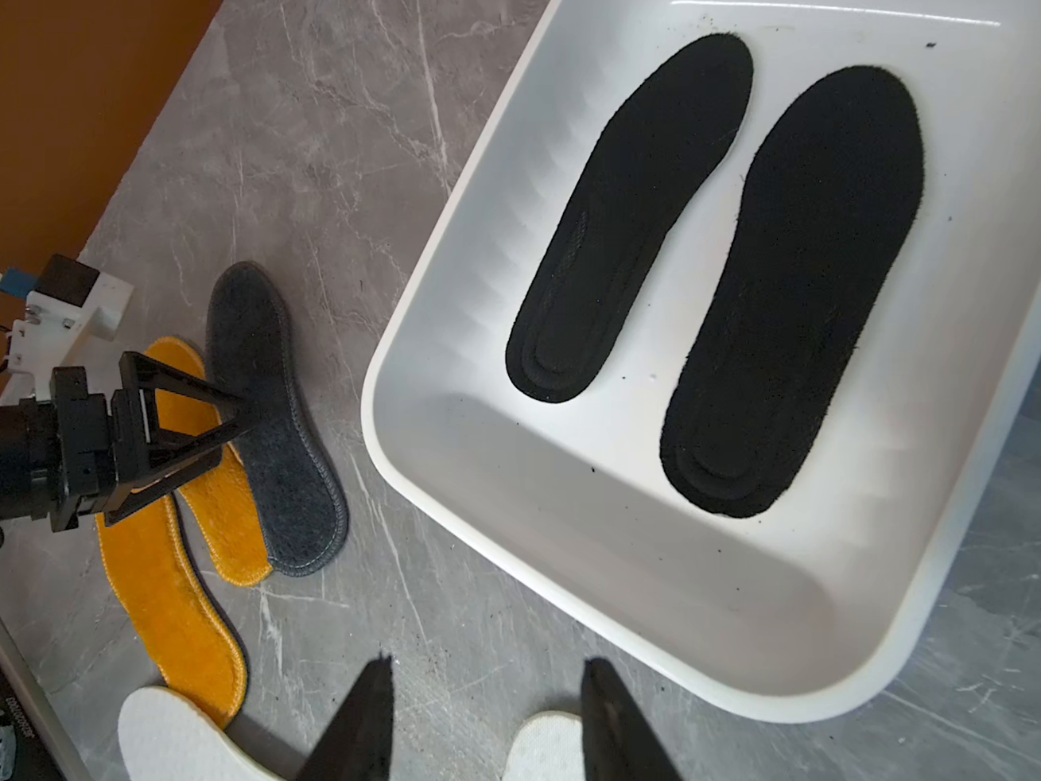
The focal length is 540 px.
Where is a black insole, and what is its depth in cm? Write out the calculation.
Position in the image: (670, 134)
Edge pixels: (520, 390), (726, 34)
Apparent span = √((726 - 520)² + (390 - 34)²) = 411 px
Real span ≈ 23.8 cm
Distance from the camera = focal length · real span / apparent span = 540 · 23.8 / 411 = 31.3 cm
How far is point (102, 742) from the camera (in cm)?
38.6
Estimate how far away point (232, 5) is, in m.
0.584
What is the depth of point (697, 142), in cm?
31.3
